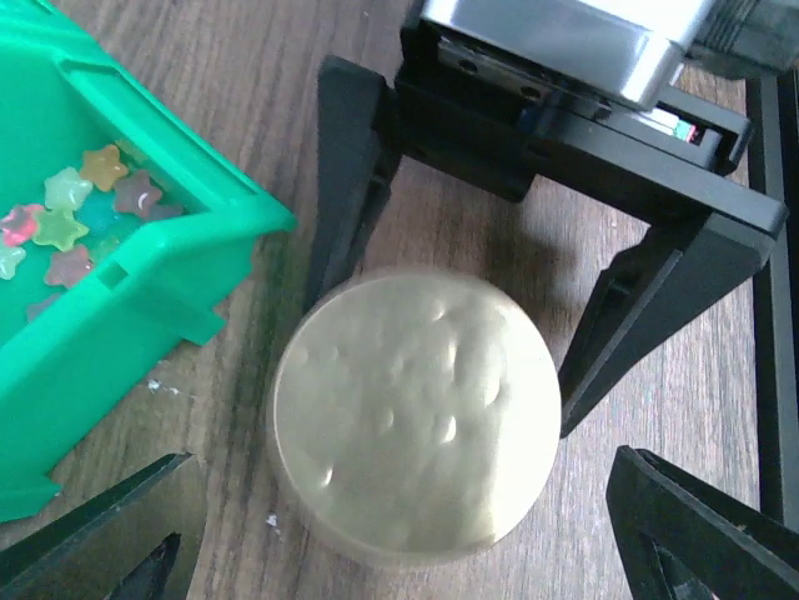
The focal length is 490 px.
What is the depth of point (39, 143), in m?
0.208
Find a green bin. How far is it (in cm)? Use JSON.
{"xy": [175, 268], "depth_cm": 16.1}
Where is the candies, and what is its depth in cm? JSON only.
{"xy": [76, 213], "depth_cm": 22.1}
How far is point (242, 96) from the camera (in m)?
0.242
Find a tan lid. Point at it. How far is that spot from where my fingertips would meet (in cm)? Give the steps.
Where the fingertips would meet: pixel (407, 482), depth: about 9.5 cm
Tan lid: pixel (412, 411), depth: about 13.8 cm
Ahead = object depth - fingertip depth = 13.8 - 9.5 = 4.3 cm
Right of the fingertips: about 0.2 cm
Down from the fingertips: about -0.4 cm
Straight-line distance = sqrt(ahead^2 + right^2 + down^2) = sqrt(4.3^2 + 0.2^2 + (-0.4)^2) = 4.3 cm
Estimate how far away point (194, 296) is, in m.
0.187
